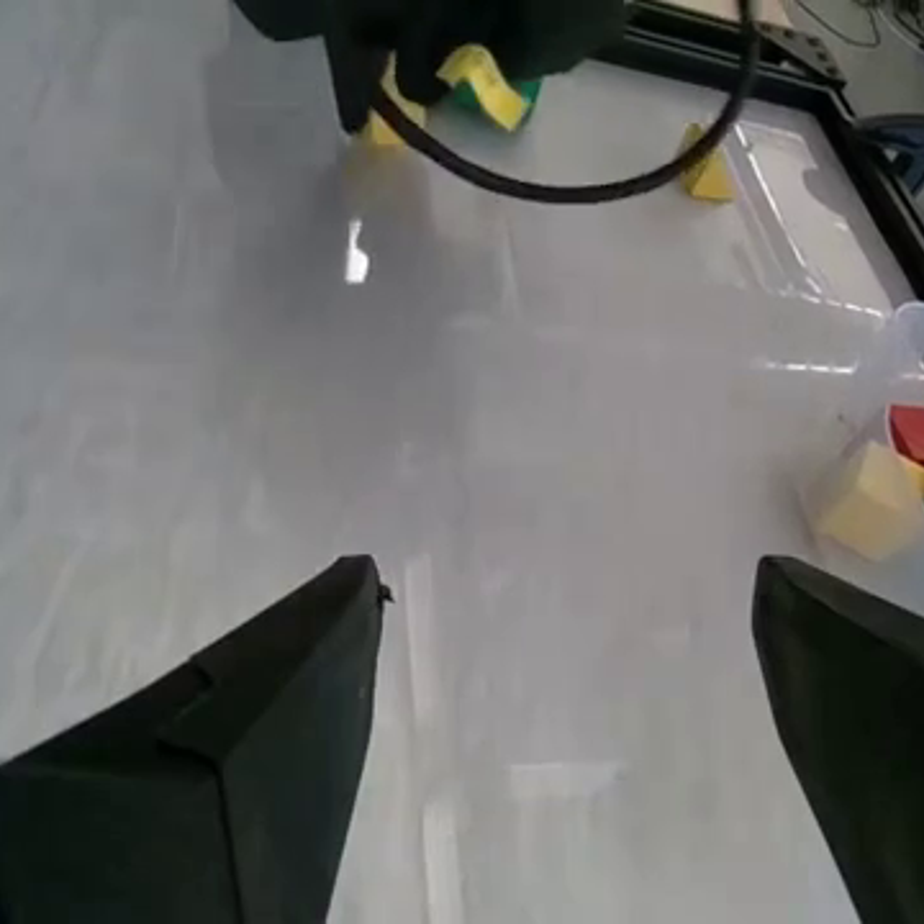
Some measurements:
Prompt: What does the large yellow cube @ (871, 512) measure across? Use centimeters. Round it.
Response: 4 cm

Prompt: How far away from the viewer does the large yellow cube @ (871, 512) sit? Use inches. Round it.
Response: 13 in

